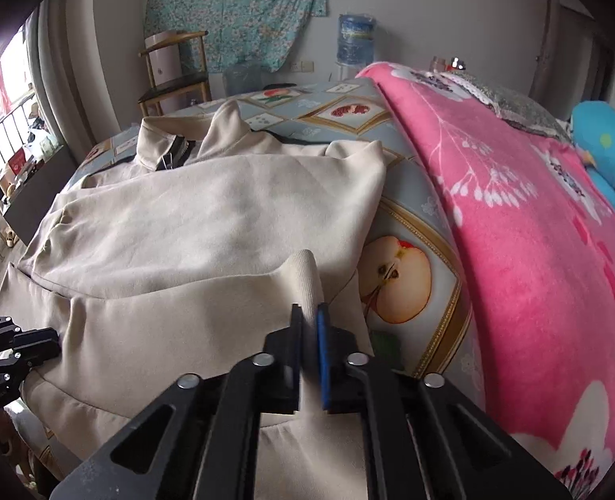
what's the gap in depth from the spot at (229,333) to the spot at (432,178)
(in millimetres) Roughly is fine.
133 mm

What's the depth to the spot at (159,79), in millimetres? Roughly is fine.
1116 mm

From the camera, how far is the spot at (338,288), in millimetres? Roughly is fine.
145 mm

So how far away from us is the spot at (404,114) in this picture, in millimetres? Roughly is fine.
352 mm

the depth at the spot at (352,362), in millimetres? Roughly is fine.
75 mm

